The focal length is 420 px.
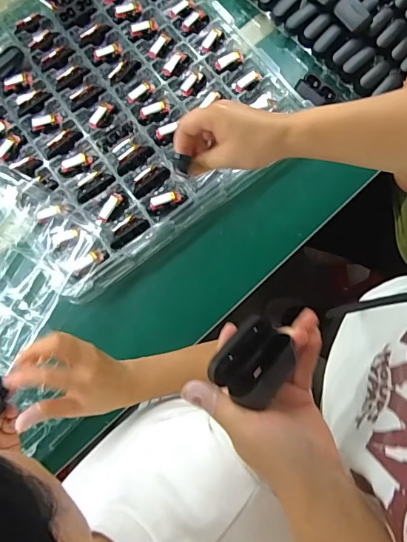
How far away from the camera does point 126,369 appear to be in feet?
1.662

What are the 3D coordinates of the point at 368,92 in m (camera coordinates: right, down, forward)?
(0.261, -0.284, 0.634)

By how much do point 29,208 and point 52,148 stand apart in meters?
0.099

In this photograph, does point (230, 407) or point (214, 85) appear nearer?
point (230, 407)

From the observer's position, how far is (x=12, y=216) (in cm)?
61.2

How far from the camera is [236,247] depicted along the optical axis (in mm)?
655

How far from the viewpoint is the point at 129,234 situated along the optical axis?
60.7 centimetres

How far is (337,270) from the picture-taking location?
4.039 ft

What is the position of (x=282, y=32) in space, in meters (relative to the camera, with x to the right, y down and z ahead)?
(0.131, -0.399, 0.663)

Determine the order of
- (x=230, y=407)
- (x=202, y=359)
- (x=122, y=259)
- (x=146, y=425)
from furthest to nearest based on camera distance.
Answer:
(x=122, y=259)
(x=202, y=359)
(x=146, y=425)
(x=230, y=407)

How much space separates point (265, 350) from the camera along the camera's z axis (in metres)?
0.338

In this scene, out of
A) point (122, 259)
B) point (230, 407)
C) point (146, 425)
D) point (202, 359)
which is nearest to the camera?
point (230, 407)

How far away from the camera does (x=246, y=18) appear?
70.5 cm

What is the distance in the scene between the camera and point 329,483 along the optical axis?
0.305 m

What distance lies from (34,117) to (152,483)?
529 millimetres

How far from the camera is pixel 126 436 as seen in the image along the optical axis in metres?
0.497

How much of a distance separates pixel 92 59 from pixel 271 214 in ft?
1.232

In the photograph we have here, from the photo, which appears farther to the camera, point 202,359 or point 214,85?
point 214,85

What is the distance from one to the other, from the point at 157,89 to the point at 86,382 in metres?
0.437

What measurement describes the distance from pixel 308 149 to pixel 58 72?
46.8cm

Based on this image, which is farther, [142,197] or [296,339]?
[142,197]

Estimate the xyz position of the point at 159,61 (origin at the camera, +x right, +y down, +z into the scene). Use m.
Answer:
(-0.070, -0.332, 0.643)

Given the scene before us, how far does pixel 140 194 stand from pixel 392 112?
14.46 inches
